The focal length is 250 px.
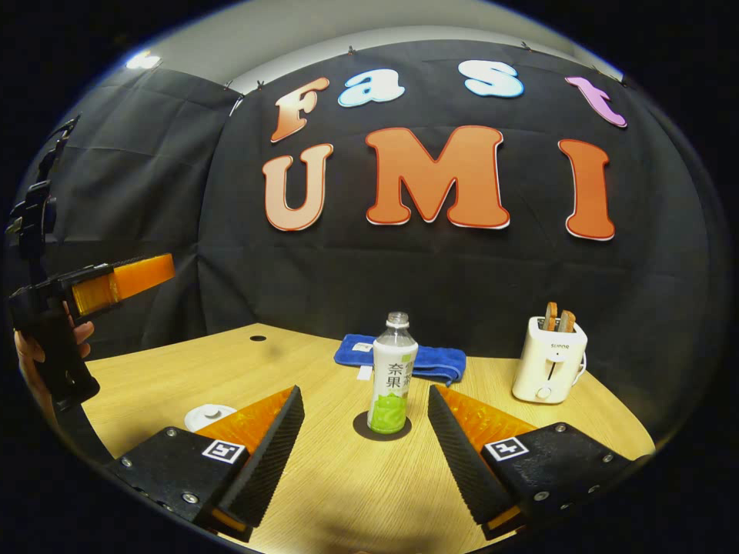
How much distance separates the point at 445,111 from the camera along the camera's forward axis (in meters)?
0.49

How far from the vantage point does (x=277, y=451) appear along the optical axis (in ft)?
0.26

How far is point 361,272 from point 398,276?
0.10 meters

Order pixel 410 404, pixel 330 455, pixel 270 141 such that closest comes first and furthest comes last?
pixel 330 455, pixel 410 404, pixel 270 141

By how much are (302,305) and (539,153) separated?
82.0 centimetres

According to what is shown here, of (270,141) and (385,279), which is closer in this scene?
(385,279)

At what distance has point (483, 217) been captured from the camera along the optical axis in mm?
491

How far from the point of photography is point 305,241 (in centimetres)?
69.2

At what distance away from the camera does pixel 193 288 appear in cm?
78.9

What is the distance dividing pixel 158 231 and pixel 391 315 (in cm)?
90.2

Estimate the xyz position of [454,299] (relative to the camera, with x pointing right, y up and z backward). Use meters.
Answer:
(0.202, -0.060, -0.558)

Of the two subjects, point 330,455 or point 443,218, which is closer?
point 330,455

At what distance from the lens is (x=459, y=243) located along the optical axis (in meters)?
0.53

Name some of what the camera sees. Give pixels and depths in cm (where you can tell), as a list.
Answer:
- round dark coaster [362, 427]: 31.0 cm
- blue folded cloth [436, 361]: 49.3 cm
- white round teacup lid [209, 418]
- green-and-white label [390, 375]: 28.0 cm
- light wooden table [329, 492]

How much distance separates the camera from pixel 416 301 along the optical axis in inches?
23.37

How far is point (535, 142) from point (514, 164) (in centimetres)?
10.8

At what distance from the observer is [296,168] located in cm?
68.8

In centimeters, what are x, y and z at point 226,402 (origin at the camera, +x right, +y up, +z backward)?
(-25.4, -25.3, -33.0)
